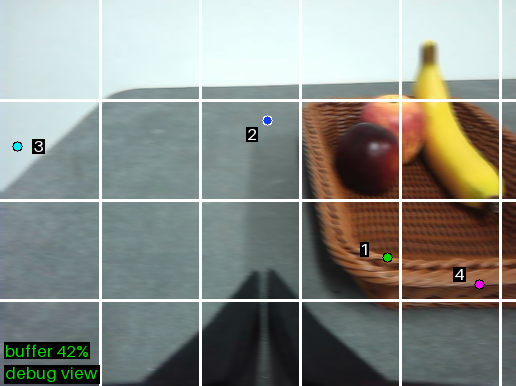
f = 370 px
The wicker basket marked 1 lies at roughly 8.2 inches from the camera.
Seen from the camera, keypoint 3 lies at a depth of 29.5 inches.
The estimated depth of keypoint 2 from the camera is 21.7 inches.
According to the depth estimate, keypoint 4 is 7.9 inches from the camera.
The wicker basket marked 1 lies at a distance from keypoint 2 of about 15.0 inches.
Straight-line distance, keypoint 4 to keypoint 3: 33.1 inches.
